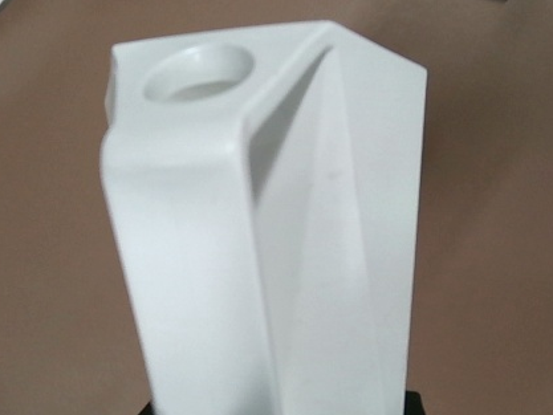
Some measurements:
When you look at this picture and think about how far things are from the camera, which would you say is nearer, the surface at [271, 73] or the surface at [466, 77]?
surface at [271, 73]
What is the distance between the camera and the cup at [275, 260] in inches? Leave out the unit.
4.1
Quick one: depth of the surface at [378, 348] in inches? Leave out the unit.
4.8
How far back from the lens is the surface at [285, 150] in inches? Leave out the unit.
4.0
Pick the farther one: the surface at [513, 366] or the surface at [181, 165].
surface at [513, 366]
How far away does the surface at [312, 43] sit from the point where this was shot in inches? Leave out the unit.
4.2
